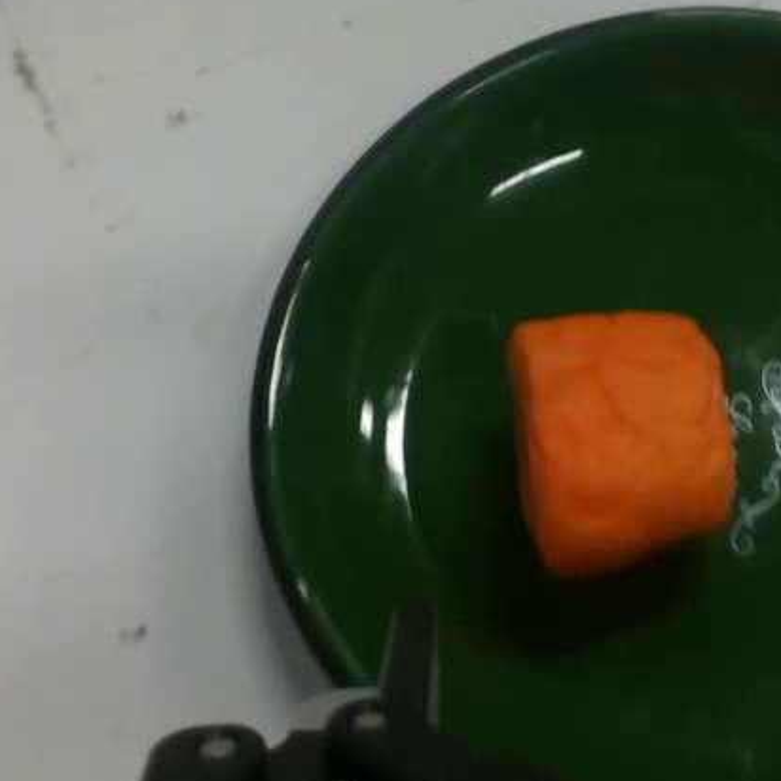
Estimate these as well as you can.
<question>How wide is the orange block, so I know how far to open the claw? Reply in plain English.</question>
<answer>That'd be about 1.9 in.</answer>
